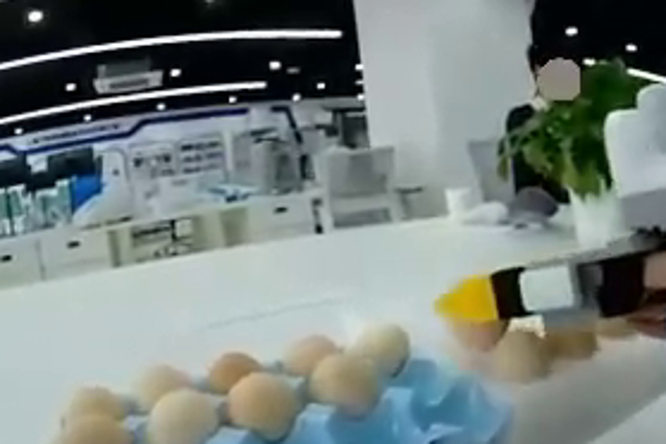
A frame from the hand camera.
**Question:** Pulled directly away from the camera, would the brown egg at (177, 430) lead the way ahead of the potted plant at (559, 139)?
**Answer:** No.

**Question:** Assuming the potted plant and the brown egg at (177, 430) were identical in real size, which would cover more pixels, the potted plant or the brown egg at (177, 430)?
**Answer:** The brown egg.

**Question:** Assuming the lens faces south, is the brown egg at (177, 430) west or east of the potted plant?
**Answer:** East.

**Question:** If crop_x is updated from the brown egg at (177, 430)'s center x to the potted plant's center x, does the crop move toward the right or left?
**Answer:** Right.

